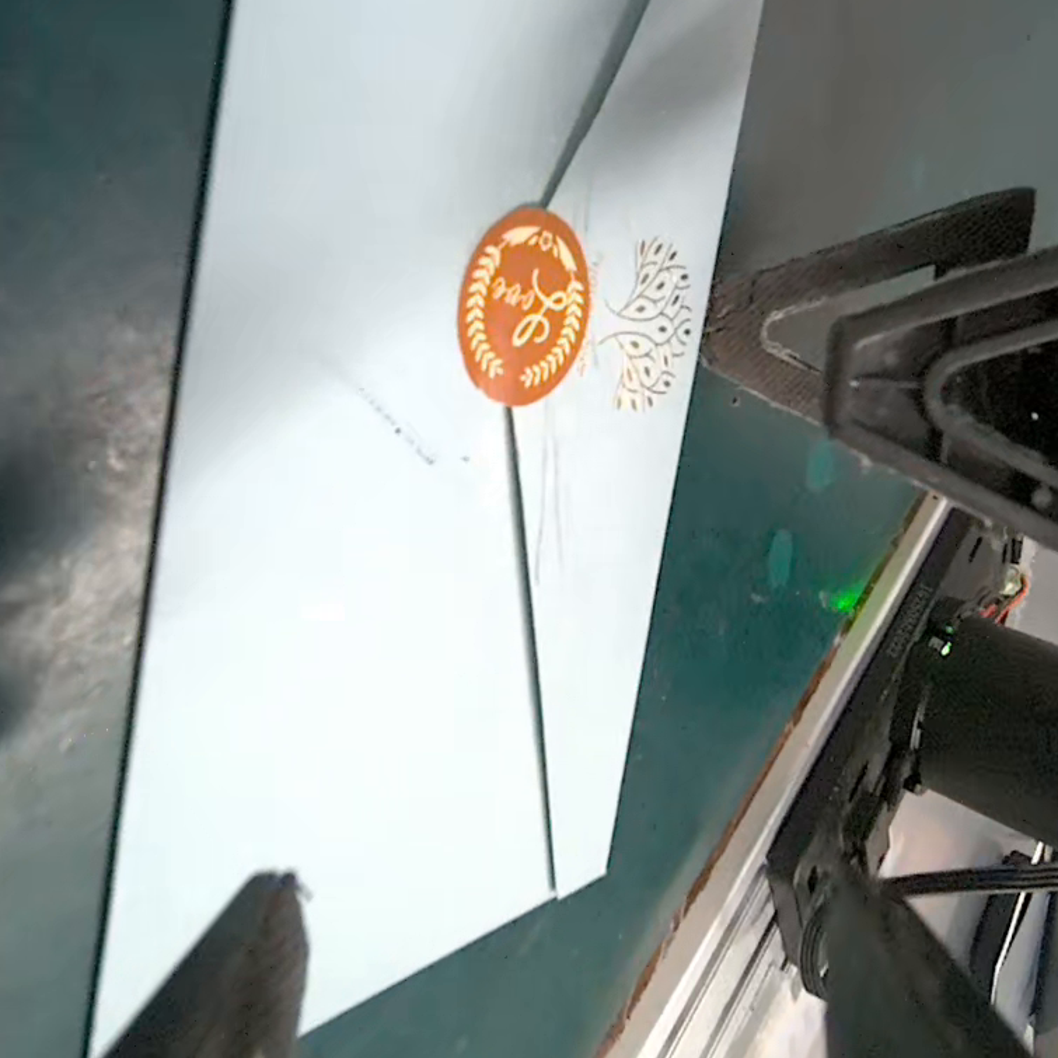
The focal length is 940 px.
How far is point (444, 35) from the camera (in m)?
0.134
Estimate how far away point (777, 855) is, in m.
0.292
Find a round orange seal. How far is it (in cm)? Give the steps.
Pixel: (527, 272)
Opposite edges: (523, 208), (523, 404)
Size in pixels = 404 − 208 = 196 px
Actual size ≈ 3.1 cm
Depth = focal length × actual size / size in pixels = 940 × 3.1 / 196 = 14.9 cm
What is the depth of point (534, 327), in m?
0.161
